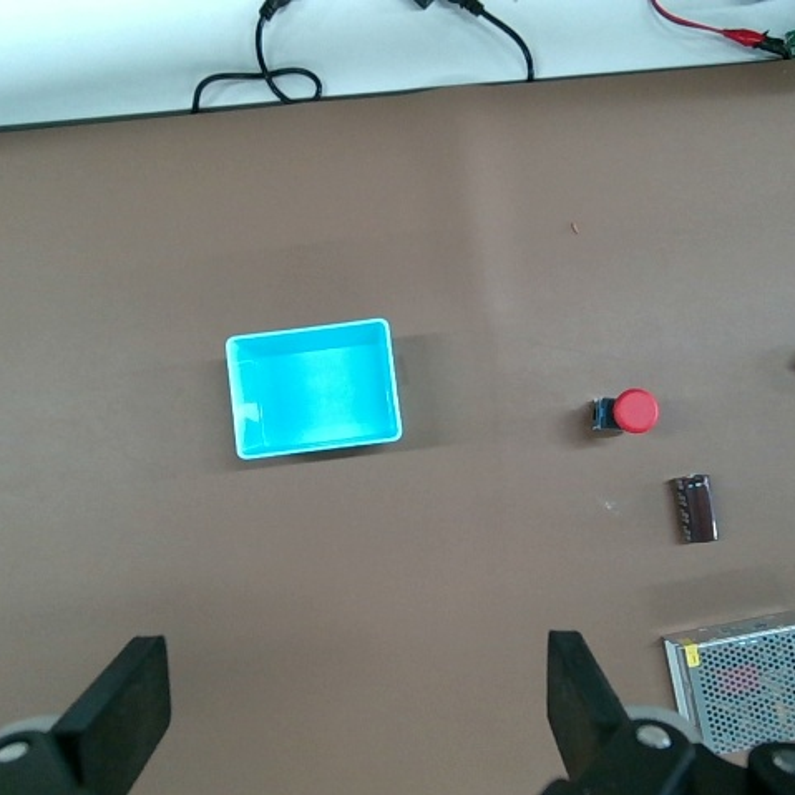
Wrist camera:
estimated depth of the red button (centimeters): 54.9
the red button width (centimeters): 3.9
